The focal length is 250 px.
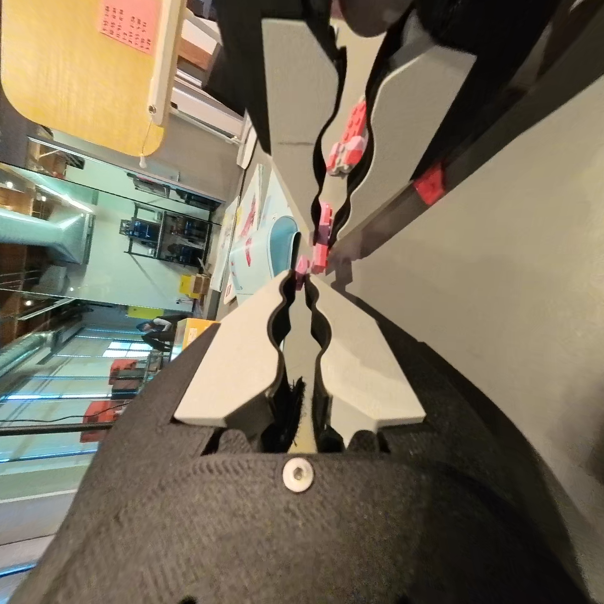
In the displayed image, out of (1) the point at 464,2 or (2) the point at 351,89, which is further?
(2) the point at 351,89

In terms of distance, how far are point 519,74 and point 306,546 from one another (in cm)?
15.8

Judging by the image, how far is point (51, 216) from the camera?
477.3 cm

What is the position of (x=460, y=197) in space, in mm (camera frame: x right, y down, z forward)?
(67, -45, 108)

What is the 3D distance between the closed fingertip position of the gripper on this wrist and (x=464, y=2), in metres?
0.115

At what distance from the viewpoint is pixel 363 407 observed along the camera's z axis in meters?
0.067

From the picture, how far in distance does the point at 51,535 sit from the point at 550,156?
394.9 cm

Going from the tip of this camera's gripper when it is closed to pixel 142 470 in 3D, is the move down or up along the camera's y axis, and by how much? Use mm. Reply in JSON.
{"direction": "down", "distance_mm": 51}

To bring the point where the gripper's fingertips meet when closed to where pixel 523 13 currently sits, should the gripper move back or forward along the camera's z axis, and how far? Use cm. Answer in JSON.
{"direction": "back", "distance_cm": 8.6}

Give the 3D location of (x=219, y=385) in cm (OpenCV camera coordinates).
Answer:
(-2.3, 2.4, 7.2)

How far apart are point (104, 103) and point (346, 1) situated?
52.5 cm

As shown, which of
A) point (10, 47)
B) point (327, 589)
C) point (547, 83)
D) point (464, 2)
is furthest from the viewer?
point (10, 47)

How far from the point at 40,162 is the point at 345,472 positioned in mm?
5389

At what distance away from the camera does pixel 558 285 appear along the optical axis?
0.250 feet

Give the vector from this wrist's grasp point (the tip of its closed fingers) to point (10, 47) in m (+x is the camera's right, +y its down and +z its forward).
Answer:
(-0.439, -0.369, 0.229)

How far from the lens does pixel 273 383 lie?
7.3 cm

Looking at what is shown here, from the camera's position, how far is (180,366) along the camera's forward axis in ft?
0.256

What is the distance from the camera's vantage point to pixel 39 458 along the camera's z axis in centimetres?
315.8

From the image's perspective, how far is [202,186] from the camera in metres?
3.987

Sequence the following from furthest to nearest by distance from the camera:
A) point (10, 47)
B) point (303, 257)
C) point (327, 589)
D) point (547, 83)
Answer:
point (10, 47) → point (303, 257) → point (547, 83) → point (327, 589)

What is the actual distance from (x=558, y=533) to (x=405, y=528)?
0.061 metres

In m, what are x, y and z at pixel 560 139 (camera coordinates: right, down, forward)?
(0.083, -0.052, 0.081)

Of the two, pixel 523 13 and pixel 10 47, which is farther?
pixel 10 47

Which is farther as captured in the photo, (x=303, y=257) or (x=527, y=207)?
(x=303, y=257)

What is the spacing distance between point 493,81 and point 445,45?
0.063 feet

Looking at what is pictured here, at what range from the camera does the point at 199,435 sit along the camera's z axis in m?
0.060

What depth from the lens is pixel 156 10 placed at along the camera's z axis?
394 mm
